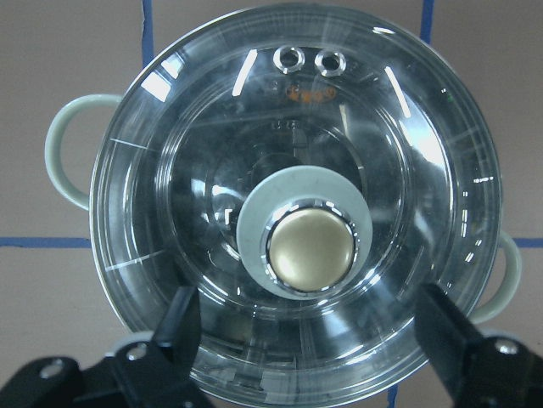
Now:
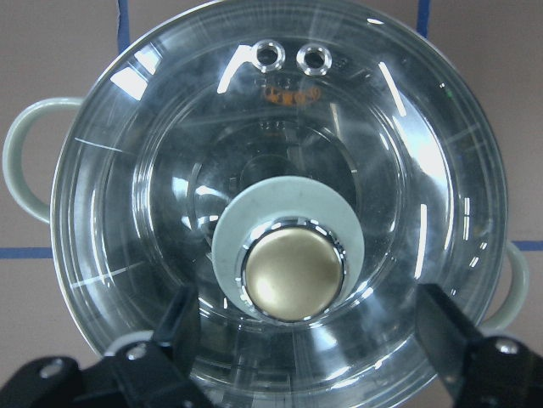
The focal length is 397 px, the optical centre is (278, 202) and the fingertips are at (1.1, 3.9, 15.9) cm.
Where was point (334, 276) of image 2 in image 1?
[347, 252]
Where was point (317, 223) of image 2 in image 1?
[333, 205]
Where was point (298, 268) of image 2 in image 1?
[316, 244]
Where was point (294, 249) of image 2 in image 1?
[312, 227]
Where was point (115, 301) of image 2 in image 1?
[143, 282]
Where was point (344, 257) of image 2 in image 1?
[356, 235]
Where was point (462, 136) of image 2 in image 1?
[463, 137]
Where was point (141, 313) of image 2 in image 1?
[163, 295]
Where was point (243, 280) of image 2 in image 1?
[268, 256]
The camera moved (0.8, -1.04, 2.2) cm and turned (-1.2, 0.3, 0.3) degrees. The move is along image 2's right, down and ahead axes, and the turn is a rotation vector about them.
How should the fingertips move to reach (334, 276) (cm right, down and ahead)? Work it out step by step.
Same point in image 1: (347, 252)
Lens distortion: small
Corrected for the turn = (347, 252) rotated by (1.2, -0.3, -0.3) degrees = (345, 243)
Disparity in y = 243 - 276 = -33 px
Pixels from centre = 243 - 202 = 41 px
Depth = (focal length · move down - pixels from centre · move ahead) / disparity = (397 · (-1.04) - 41 · 2.2) / (-33) = (-412.88 - 90.2) / (-33) = -503.08 / (-33) = 15.2 cm
Right of the camera = (x - centre x) · depth / focal length = (334 - 278) · 15.2 / 397 = 2.1 cm
Down from the camera = (y - centre y) · depth / focal length = (276 - 202) · 15.2 / 397 = 2.8 cm
From the fingertips = (right, down, depth) - fingertips = (2.1, 2.8, 15.2) - (1.1, 3.9, 15.9) = (1.0, -1.1, -0.7) cm
If I closed now, would that point be between the fingertips? maybe
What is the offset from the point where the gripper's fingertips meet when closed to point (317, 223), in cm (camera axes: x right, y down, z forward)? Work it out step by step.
Same point in image 1: (333, 205)
Lens distortion: small
Corrected for the turn = (333, 205) rotated by (1.2, -0.3, -0.3) degrees = (331, 196)
Disparity in y = 196 - 223 = -27 px
Pixels from centre = 196 - 202 = -6 px
Depth = (focal length · move down - pixels from centre · move ahead) / disparity = (397 · (-1.04) - (-6) · 2.2) / (-27) = (-412.88 - (-13.2)) / (-27) = -399.68 / (-27) = 14.8 cm
Right of the camera = (x - centre x) · depth / focal length = (317 - 278) · 14.8 / 397 = 1.5 cm
Down from the camera = (y - centre y) · depth / focal length = (223 - 202) · 14.8 / 397 = 0.8 cm
From the fingertips = (right, down, depth) - fingertips = (1.5, 0.8, 14.8) - (1.1, 3.9, 15.9) = (0.4, -3.1, -1.1) cm
If I closed now, would that point be between the fingertips? no
